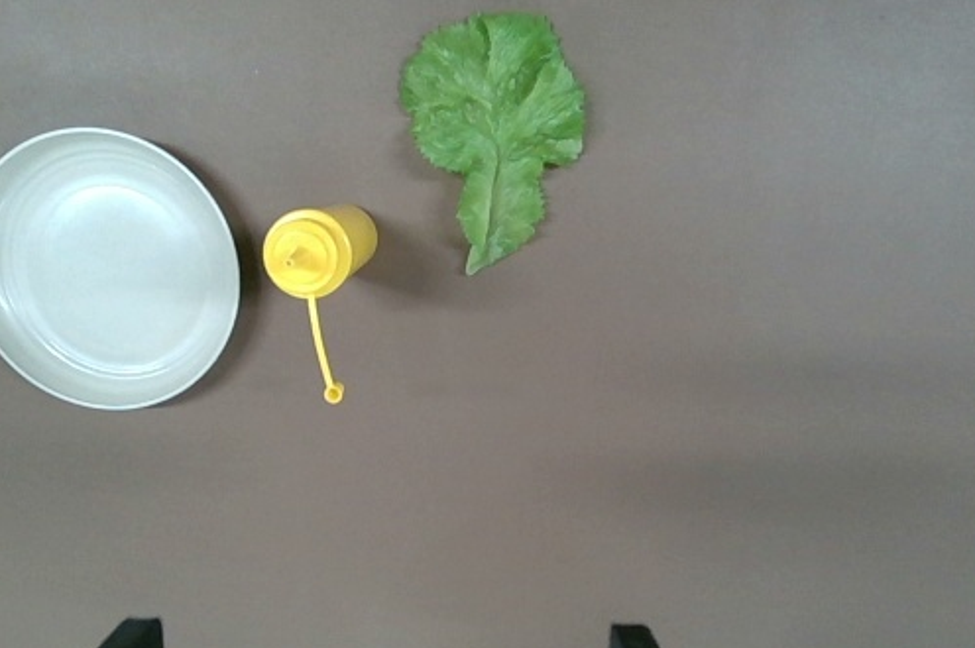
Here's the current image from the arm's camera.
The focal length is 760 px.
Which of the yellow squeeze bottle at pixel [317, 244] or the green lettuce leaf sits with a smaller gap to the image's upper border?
the green lettuce leaf
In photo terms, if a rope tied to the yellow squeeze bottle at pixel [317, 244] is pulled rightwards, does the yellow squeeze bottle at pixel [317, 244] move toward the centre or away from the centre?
toward the centre
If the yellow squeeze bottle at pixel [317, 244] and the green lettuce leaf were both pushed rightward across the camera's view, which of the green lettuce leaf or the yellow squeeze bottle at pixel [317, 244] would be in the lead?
the green lettuce leaf
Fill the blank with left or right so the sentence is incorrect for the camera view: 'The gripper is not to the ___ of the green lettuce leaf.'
left
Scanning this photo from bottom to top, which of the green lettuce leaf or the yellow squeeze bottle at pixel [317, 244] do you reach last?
the green lettuce leaf
